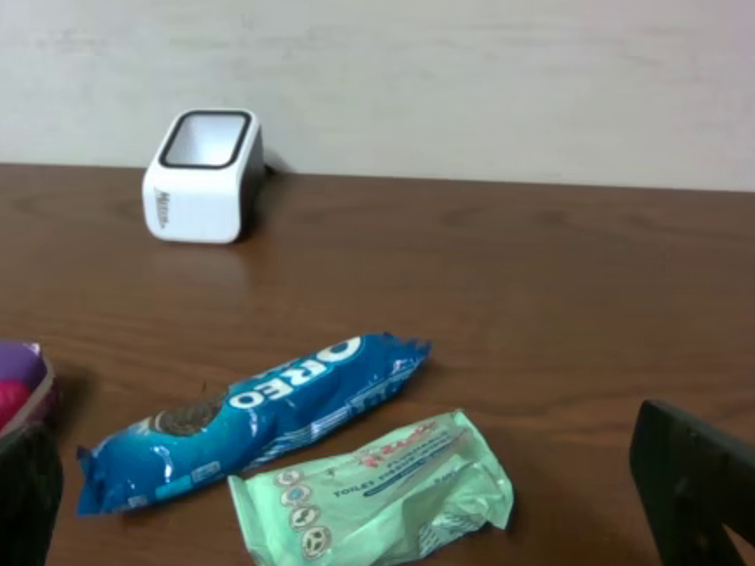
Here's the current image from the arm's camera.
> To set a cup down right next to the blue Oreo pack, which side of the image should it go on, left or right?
left
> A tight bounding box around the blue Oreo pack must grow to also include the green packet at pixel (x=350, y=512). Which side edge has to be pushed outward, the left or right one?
right
